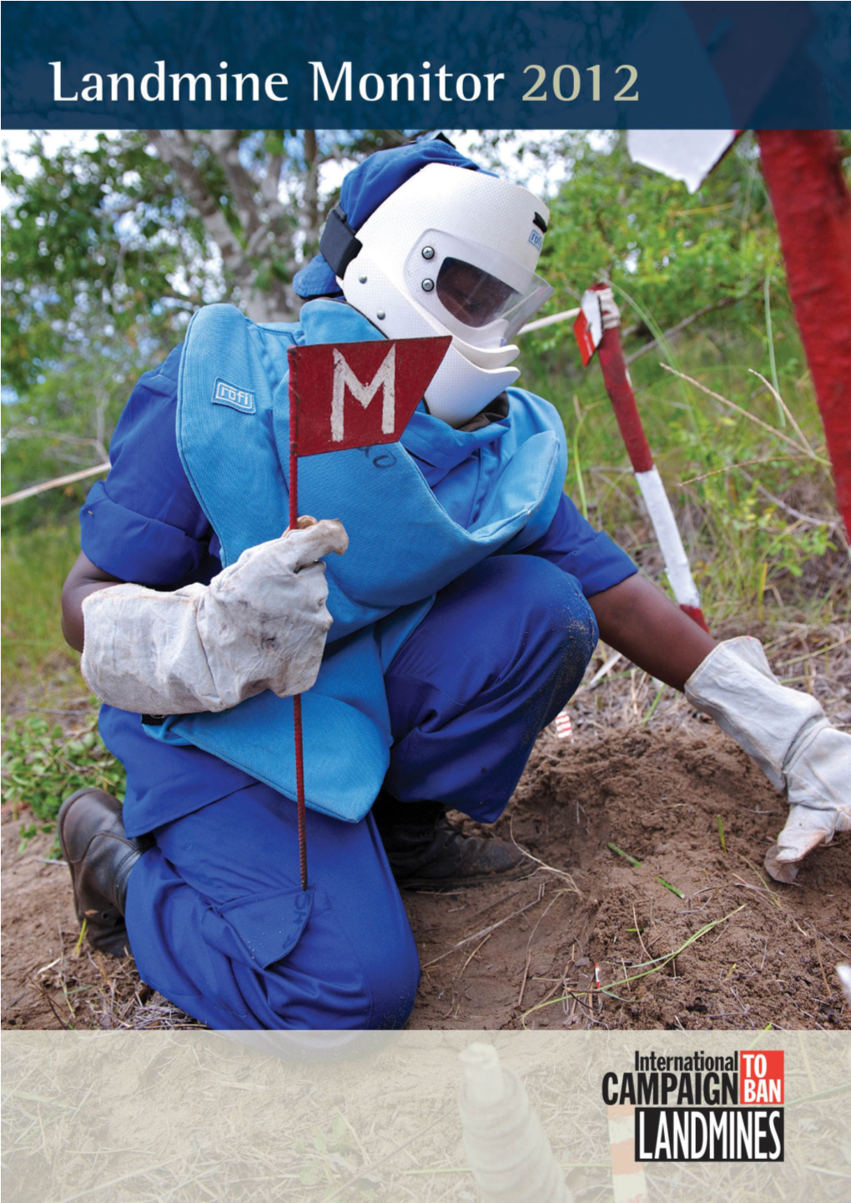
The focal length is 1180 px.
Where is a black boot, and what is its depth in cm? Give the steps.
Location: (99, 865)
Opposite edges: (88, 789), (112, 955)
Size in the image = √((112 − 88)² + (955 − 789)²) = 168 px
Real size ≈ 21.9 cm
Distance = focal length × real size / size in the image = 1180 × 21.9 / 168 = 153.8 cm
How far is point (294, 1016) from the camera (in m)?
1.317
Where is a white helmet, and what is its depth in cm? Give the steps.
Location: (453, 278)
Opposite edges: (435, 163), (470, 418)
Size in the image = √((470 − 435)² + (418 − 163)²) = 257 px
Real size ≈ 30.9 cm
Distance = focal length × real size / size in the image = 1180 × 30.9 / 257 = 141.9 cm
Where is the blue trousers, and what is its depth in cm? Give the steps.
Location: (354, 901)
Opposite edges: (188, 1009), (574, 580)
Size in the image = √((574 − 188)² + (1009 − 580)²) = 577 px
Real size ≈ 68.1 cm
Distance = focal length × real size / size in the image = 1180 × 68.1 / 577 = 139.3 cm
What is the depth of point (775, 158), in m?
0.744
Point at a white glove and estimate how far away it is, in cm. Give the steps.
Location: (215, 631)
Opposite edges: (88, 680), (345, 547)
Size in the image = √((345 − 88)² + (680 − 547)²) = 289 px
Real size ≈ 30.6 cm
Distance = focal length × real size / size in the image = 1180 × 30.6 / 289 = 124.9 cm
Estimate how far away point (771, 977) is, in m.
1.275
